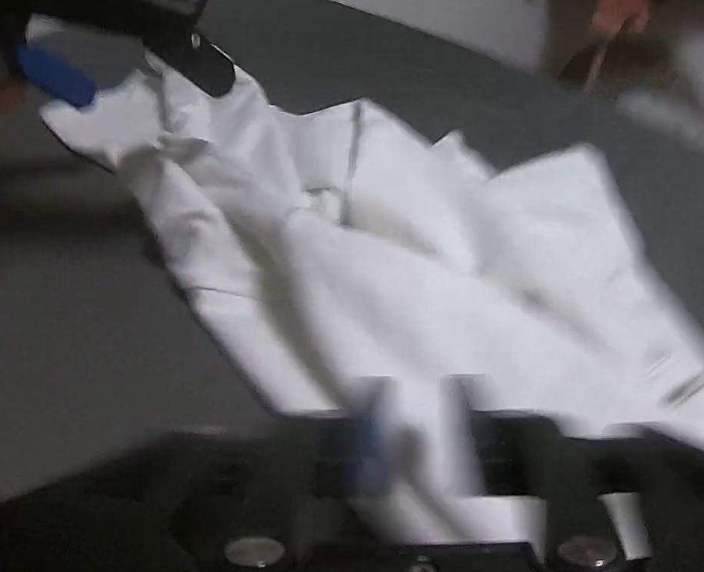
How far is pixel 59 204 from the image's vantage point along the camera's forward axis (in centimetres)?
28.7

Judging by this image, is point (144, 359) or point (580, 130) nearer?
point (144, 359)

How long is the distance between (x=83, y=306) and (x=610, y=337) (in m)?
0.24

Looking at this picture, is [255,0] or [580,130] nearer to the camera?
[580,130]

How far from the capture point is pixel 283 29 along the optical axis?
1.938 feet

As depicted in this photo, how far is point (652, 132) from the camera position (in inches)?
19.37

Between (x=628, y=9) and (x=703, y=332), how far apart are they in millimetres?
1149

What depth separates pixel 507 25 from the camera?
1292 millimetres

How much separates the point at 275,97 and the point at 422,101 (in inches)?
4.95

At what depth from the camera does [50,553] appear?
55 millimetres

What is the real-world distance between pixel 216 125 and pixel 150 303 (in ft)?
0.44

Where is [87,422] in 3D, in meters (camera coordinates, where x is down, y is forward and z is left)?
(0.050, 0.187, 0.097)

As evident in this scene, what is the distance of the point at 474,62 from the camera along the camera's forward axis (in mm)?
575

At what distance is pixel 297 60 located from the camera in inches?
20.02

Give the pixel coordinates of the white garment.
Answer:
(412, 260)

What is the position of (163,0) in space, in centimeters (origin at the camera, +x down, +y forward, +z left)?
(-9.4, 16.5, 6.6)

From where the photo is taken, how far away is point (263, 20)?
612 millimetres

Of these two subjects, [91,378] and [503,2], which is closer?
[91,378]
